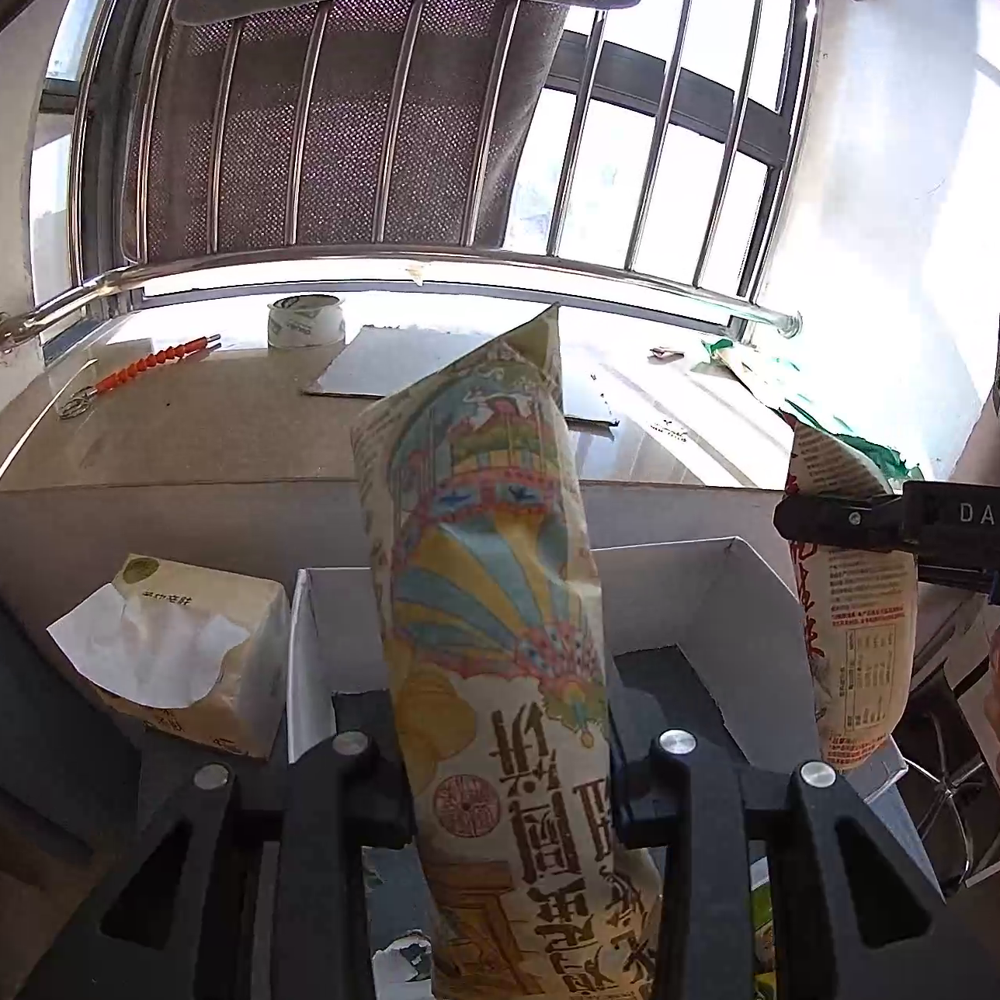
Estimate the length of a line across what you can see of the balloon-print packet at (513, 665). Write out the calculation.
Real size ≈ 3.9 cm
Endpoints: (388, 684), (604, 652)
Apparent size = sqrt((604 - 388)^2 + (684 - 652)^2) = 218 px
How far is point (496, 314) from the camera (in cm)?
67.2
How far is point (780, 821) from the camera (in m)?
0.063
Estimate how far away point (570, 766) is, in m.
0.071
